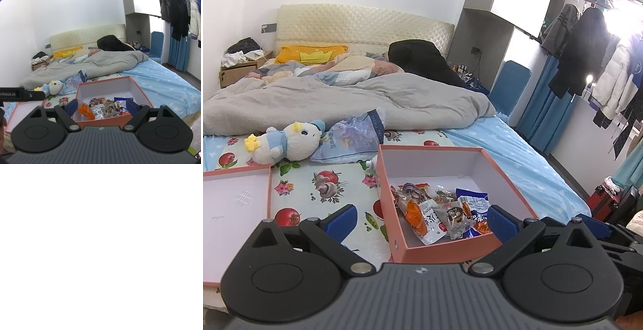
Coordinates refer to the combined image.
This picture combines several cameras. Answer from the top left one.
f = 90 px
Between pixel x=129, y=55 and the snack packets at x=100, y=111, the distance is 0.72 m.
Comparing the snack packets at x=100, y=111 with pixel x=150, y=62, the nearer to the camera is the snack packets at x=100, y=111.
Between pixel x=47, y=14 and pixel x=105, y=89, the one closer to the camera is pixel x=105, y=89.
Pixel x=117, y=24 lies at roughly 1.90 m from the camera.
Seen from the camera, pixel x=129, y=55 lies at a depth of 0.96 m.
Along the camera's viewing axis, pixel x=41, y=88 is 0.62 m out.
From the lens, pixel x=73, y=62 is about 1.20 m away.
